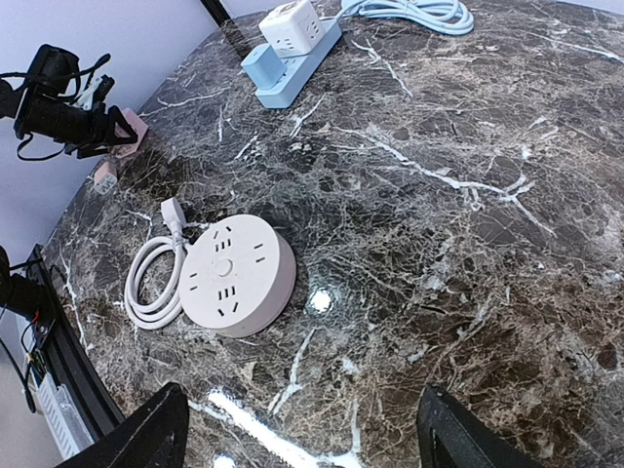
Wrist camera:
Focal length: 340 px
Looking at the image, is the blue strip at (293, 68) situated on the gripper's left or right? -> left
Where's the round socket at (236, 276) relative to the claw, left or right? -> left
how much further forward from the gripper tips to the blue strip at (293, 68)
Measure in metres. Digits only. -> 0.364
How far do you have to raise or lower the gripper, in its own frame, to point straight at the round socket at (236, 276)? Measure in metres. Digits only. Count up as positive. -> -0.051
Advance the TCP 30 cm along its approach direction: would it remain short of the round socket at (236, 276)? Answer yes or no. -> no
